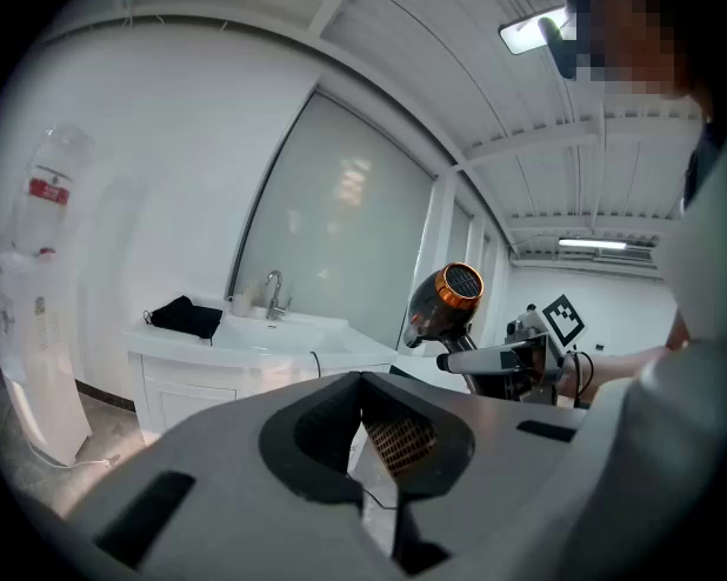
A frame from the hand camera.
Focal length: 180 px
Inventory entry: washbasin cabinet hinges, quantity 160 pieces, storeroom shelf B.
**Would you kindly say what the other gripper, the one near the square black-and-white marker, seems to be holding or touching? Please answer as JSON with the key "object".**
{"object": "hair dryer"}

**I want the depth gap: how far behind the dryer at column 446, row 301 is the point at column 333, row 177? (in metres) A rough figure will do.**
approximately 1.0m

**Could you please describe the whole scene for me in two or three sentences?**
This is a wide, fisheye view of a bright white room with ceiling lights, with grey gripper jaws in the foreground. A white washbasin cabinet with a metal tap and a dark cloth item stands by a large frosted panel, and a white stand with a large clear bottle on top is on the left. On the right, a dark hair dryer with an orange ring is by a device with a black-and-white marker, and part of a person is visible.

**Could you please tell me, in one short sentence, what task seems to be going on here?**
Someone seems to be handling a hair dryer with a gripper device near a washbasin.

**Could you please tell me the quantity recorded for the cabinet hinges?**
160 pieces

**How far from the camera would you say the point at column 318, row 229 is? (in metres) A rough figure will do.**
approximately 1.1m

